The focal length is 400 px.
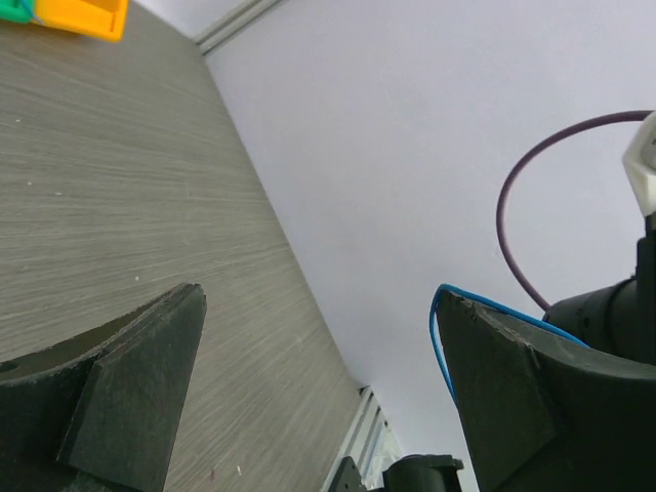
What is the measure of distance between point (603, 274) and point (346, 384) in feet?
1.439

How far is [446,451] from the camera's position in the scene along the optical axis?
2.342ft

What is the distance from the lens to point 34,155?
31.0 centimetres

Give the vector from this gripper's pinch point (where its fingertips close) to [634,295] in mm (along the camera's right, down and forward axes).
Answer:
(156, 6, 49)

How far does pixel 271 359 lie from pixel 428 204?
37.3 cm

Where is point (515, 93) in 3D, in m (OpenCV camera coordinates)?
(0.297, -0.246, 0.636)

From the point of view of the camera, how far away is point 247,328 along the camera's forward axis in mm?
472

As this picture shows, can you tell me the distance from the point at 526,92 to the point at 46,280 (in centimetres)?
67.6

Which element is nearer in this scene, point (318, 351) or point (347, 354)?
point (318, 351)

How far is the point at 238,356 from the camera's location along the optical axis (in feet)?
1.417

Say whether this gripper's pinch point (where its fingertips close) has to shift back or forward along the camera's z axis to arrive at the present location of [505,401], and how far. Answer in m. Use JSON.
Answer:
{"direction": "back", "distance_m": 0.055}

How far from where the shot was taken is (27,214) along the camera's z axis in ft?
0.927

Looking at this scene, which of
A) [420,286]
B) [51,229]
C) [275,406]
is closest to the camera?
[51,229]

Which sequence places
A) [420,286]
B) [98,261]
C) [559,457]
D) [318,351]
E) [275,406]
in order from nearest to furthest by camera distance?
[559,457] < [98,261] < [275,406] < [318,351] < [420,286]

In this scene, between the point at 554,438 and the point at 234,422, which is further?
the point at 234,422

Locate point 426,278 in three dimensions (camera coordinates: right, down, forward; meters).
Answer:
(0.168, 0.052, 0.693)

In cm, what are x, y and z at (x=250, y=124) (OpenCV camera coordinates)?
(-14.8, -23.3, 75.8)

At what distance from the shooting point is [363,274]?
2.363 ft

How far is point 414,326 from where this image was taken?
2.313 ft

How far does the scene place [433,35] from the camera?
665 millimetres

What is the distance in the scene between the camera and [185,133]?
0.543 meters

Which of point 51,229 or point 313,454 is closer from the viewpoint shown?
point 51,229

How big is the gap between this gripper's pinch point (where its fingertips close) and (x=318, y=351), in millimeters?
490

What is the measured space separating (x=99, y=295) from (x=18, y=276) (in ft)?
0.191

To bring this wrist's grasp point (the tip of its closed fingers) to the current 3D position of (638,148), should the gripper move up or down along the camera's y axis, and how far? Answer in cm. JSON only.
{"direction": "up", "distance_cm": 6.9}

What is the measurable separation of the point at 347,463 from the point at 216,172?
439mm

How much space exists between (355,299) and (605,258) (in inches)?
15.82
